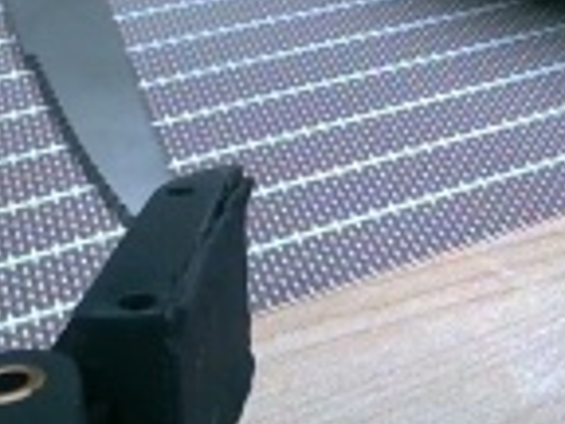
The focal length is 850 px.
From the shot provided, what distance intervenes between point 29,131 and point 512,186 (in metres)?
0.095

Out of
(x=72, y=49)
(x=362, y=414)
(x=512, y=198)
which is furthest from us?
(x=72, y=49)

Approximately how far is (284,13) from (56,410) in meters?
0.149

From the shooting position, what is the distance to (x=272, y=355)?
0.137 metres

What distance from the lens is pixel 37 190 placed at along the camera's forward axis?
161 millimetres

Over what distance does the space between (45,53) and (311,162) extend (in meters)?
0.065

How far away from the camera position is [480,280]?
146mm

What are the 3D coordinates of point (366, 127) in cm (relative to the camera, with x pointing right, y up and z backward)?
(1.7, 1.7, -17.2)

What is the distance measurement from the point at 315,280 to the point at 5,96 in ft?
0.256

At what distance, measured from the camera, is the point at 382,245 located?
0.498 feet

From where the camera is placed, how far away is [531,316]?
5.56 inches

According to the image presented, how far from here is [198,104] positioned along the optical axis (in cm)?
17.7

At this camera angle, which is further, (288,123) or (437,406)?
(288,123)

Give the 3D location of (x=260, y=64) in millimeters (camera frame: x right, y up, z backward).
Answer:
(-4, 32, -186)

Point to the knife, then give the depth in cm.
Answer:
[72,37], 19.0 cm

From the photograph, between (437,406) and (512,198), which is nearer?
(437,406)

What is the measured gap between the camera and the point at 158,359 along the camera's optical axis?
7.0 cm

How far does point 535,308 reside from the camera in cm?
14.2
